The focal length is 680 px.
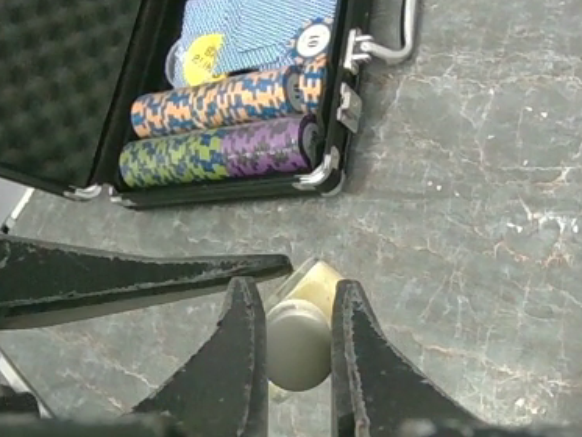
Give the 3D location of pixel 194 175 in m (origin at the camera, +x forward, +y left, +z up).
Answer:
(0.505, 0.071, 0.032)

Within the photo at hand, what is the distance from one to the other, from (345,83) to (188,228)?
0.568 feet

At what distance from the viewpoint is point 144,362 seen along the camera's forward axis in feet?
1.67

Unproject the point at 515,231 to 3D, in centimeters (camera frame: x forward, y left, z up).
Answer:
(38.9, -13.1, -0.8)

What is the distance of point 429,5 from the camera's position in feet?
1.60

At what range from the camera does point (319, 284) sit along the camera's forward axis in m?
0.14

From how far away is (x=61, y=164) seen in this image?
55.6 centimetres

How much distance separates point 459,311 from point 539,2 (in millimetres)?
214

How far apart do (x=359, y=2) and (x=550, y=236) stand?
227 mm

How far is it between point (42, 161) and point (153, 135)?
0.09 m

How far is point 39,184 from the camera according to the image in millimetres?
540

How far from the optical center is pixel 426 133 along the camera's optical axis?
448mm

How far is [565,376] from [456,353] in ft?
0.20

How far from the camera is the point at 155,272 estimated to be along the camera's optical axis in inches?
6.24

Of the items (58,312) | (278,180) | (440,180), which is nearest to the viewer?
(58,312)

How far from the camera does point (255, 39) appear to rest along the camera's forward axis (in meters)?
0.53

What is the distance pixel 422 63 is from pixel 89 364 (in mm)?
344

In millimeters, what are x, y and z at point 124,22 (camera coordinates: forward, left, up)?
(610, 149, 176)

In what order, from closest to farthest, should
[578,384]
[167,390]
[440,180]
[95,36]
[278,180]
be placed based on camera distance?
[167,390], [578,384], [440,180], [278,180], [95,36]

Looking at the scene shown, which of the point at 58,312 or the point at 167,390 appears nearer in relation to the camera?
the point at 167,390

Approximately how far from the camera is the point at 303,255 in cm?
46.6

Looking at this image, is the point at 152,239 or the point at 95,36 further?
the point at 95,36

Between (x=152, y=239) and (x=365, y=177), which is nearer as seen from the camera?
(x=365, y=177)
